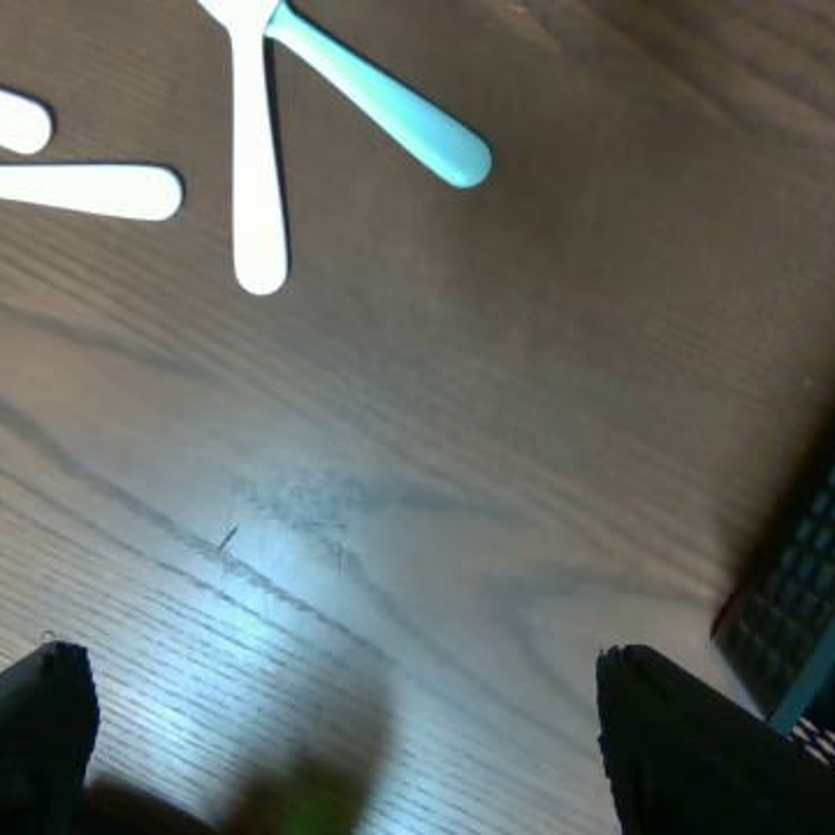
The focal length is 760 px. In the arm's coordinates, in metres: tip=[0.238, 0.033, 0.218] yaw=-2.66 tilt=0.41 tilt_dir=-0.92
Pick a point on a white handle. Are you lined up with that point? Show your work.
White handle: at (3, 117)
Spot straight below the gripper: (373, 469)
Error right in the picture: about -0.165 m
Error up in the picture: about 0.151 m
Picture right, in the arm's axes = (cos(yaw), sin(yaw)) = (cos(-2.66), sin(-2.66)) = (-0.886, -0.463)
Picture up, in the arm's axes = (-sin(yaw), cos(yaw)) = (0.463, -0.886)
Move = error right * picture right + error up * picture up = -0.165 * (-0.886, -0.463) + 0.151 * (0.463, -0.886) = (0.216, -0.057) m
Target = tip + move = (0.238, 0.033) + (0.216, -0.057) = (0.454, -0.024) m
Length of the move = sqrt(0.216^2 + (-0.057)^2) = 0.223 m
Lined up (within 0.02 m)? 0.223 >= 0.02, so no
